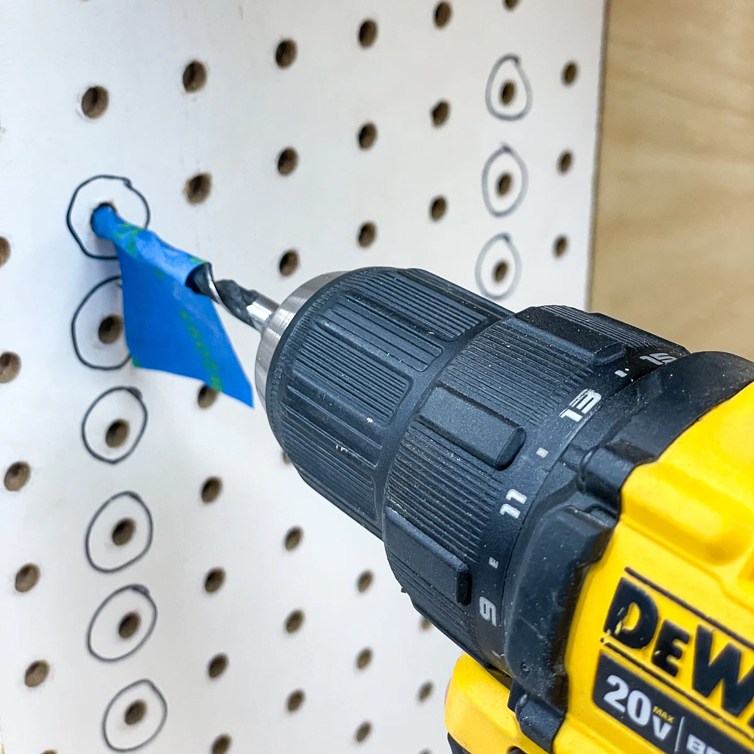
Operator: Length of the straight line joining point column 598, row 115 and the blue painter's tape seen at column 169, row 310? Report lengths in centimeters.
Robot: 14.8
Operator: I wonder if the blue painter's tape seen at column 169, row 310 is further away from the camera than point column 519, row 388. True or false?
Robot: True
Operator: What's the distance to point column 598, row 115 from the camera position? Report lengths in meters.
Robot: 0.345
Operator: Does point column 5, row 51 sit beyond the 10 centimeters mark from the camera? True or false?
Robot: True
